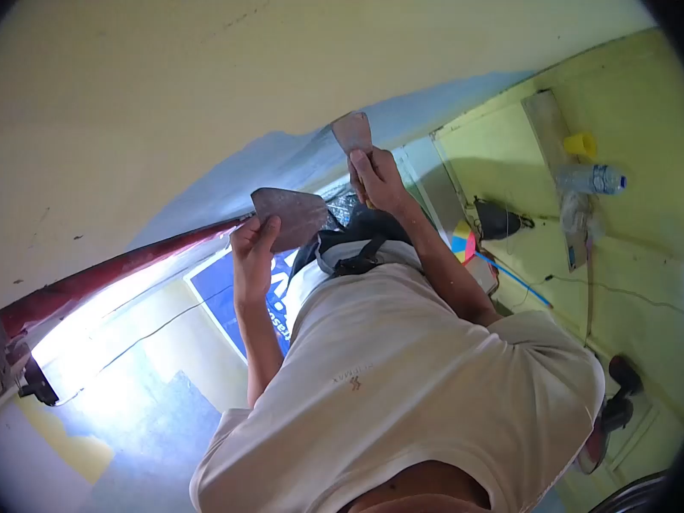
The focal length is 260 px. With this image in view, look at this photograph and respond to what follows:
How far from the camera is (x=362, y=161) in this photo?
0.350 metres

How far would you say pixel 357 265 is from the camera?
1.444 feet

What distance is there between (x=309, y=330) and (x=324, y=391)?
12.1 cm

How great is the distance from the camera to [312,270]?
1.713 feet

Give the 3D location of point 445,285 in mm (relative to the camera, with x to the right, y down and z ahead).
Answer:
(168, 47, 403)

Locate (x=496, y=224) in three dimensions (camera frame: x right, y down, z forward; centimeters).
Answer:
(96.4, -19.4, 142.8)

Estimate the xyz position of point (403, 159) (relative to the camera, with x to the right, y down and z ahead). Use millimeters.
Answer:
(488, -758, 1936)

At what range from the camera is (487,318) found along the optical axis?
1.299 feet

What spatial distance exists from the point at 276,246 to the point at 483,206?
5.322ft

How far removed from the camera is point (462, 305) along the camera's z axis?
402 mm

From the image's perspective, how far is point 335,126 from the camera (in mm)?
307

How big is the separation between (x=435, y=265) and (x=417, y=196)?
1718 millimetres

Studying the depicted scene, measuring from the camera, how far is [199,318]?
6.451 ft

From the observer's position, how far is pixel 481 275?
1900mm

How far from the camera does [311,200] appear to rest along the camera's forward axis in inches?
14.60
